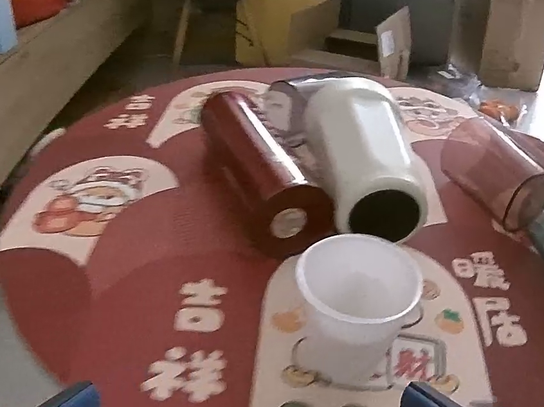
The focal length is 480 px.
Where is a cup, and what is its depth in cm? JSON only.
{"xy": [361, 285], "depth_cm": 26.5}
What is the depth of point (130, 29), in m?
1.583
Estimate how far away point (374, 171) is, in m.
0.313
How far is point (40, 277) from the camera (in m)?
0.340
